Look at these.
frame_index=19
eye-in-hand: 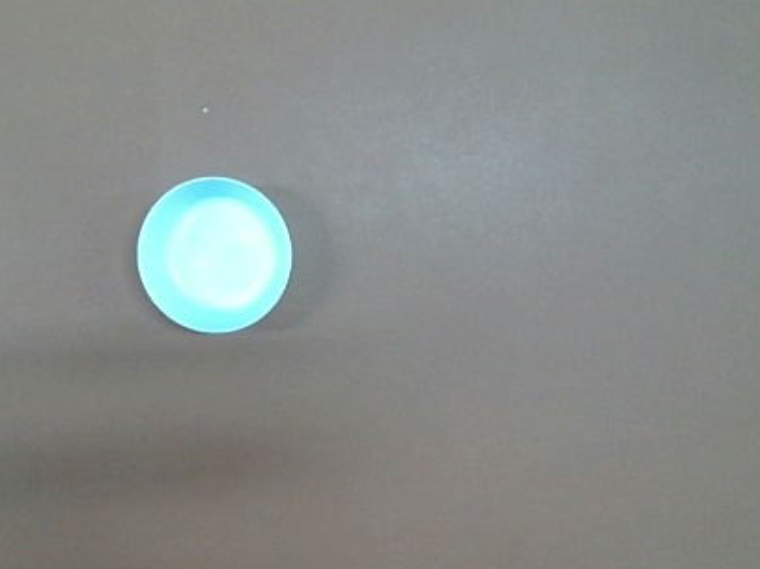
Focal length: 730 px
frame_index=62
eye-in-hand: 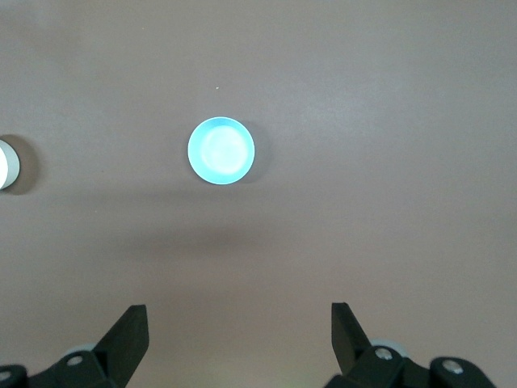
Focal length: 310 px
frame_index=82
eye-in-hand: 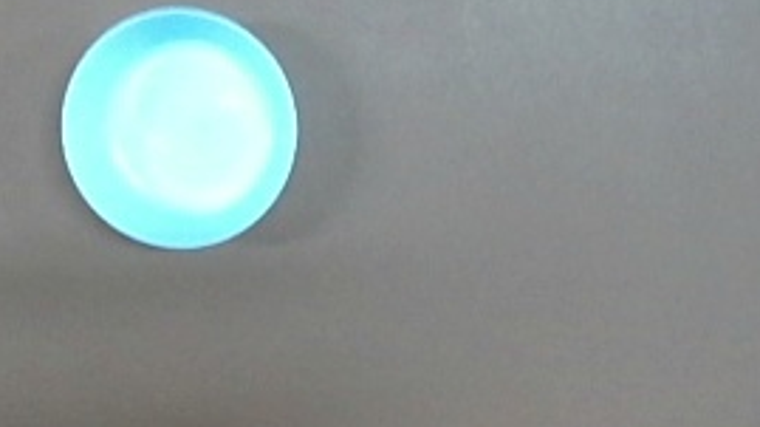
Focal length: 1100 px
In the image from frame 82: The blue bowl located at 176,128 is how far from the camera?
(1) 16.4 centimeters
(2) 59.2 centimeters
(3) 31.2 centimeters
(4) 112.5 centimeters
(2) 59.2 centimeters
